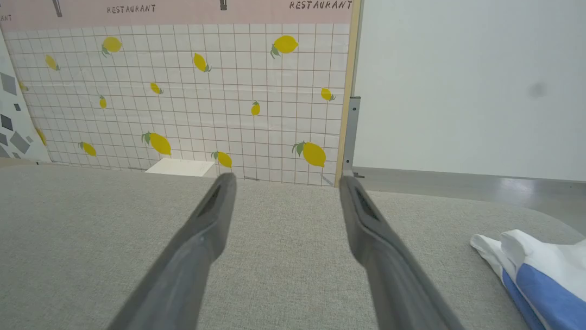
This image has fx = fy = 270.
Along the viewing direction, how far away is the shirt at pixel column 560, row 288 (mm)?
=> About 226 mm.
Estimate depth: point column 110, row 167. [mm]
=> Somewhere near 1117 mm.
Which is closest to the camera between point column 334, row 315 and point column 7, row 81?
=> Looks like point column 334, row 315.
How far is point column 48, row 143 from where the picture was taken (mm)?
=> It's 1099 mm away.
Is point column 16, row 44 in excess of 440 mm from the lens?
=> yes
